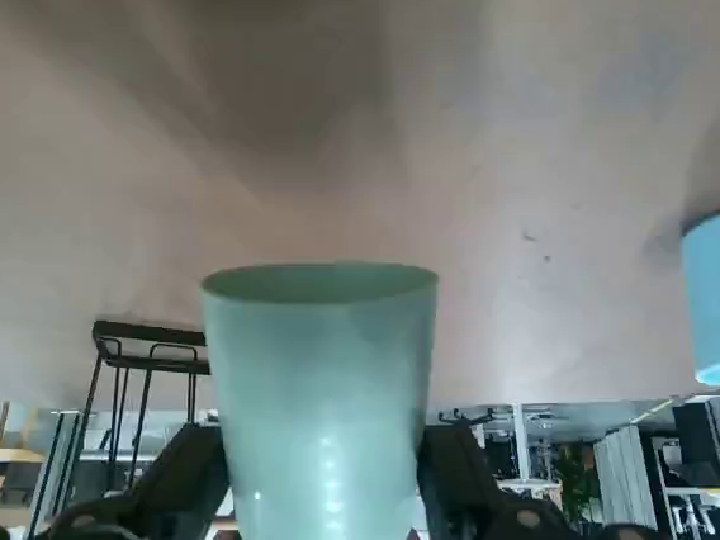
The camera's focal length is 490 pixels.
distance from camera to the spot at pixel (x=175, y=397) (inches)	30.3
viewer distance to the spot at pixel (x=297, y=167) (inches)	9.3
camera range to the spot at pixel (x=39, y=309) (inches)	16.6
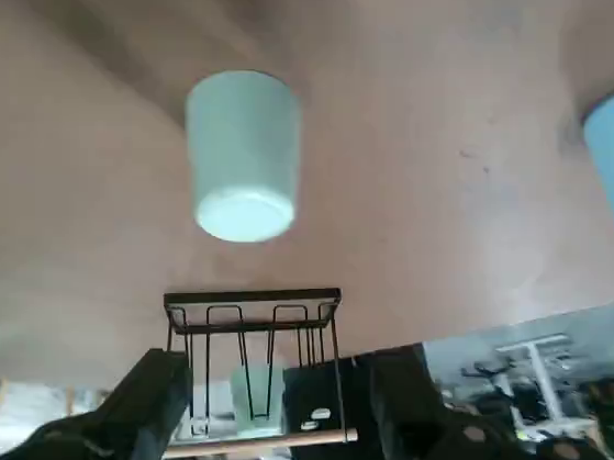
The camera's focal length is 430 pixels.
distance from camera to the spot at pixel (x=254, y=258) (inches)	18.2
viewer distance to the spot at pixel (x=613, y=23) (inches)	9.6
camera range to the spot at pixel (x=127, y=21) (inches)	8.5
